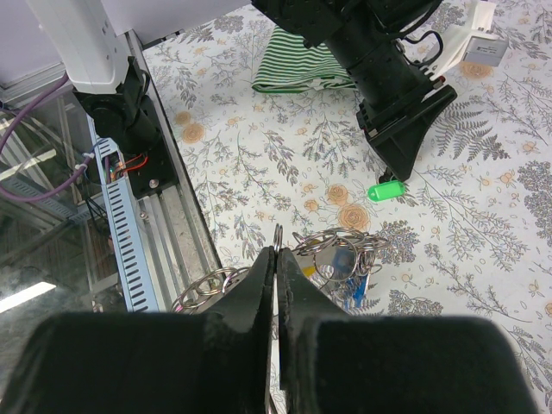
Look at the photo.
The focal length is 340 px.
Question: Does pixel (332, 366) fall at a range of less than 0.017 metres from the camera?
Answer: no

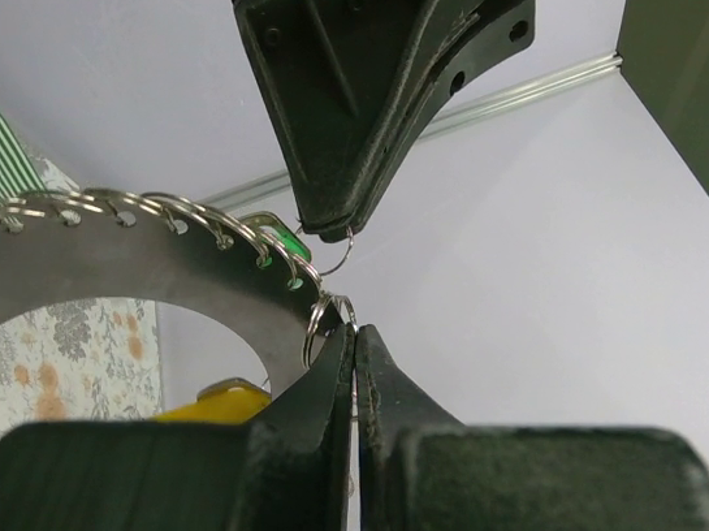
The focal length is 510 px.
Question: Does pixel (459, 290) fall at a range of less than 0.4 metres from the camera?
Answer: no

